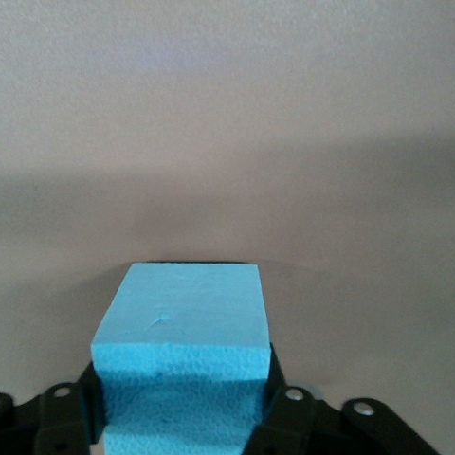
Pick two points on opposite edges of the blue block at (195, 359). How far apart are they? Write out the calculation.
Actual span ≈ 5.6 cm
Opposite edges: (93, 359), (269, 359)
Apparent span = 269 − 93 = 176 px
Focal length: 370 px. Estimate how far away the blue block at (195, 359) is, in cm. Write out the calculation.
Distance = focal length × actual span ÷ apparent span = 370 × 5.6 ÷ 176 = 11.8 cm
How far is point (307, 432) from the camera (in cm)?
9.3
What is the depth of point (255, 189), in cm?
16.5
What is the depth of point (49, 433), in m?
0.09
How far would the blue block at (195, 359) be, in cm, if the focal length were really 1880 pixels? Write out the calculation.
Distance = focal length × actual span ÷ apparent span = 1880 × 5.6 ÷ 176 = 59.8 cm
